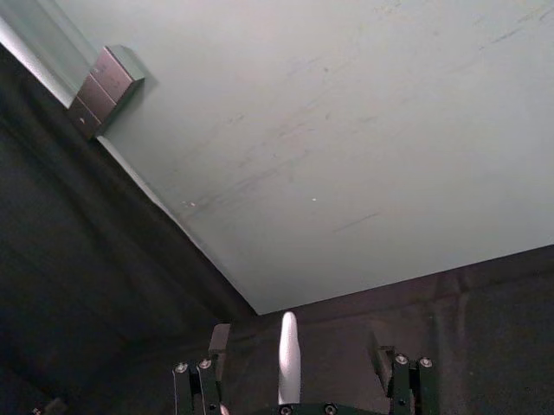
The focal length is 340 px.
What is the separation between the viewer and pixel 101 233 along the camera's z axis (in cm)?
91.7

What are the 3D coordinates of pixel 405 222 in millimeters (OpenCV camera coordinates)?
(272, 31, 718)

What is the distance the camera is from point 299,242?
2.825 feet

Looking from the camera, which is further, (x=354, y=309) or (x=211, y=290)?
(x=211, y=290)

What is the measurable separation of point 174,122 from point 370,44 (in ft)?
1.55

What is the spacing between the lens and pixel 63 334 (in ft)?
2.75

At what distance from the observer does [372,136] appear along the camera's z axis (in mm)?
647

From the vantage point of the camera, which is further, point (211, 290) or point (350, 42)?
point (211, 290)

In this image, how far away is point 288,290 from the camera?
97.3 cm

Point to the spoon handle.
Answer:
[288, 356]

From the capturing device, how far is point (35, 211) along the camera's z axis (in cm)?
84.3

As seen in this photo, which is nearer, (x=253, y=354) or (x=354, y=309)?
(x=354, y=309)

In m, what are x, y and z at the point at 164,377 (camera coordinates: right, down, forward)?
(-0.197, 0.300, 0.598)

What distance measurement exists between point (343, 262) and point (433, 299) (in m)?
0.49

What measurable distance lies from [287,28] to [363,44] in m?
0.14

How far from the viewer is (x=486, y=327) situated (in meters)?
0.30

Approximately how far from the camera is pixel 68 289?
0.86 metres

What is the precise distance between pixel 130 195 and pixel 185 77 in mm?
380
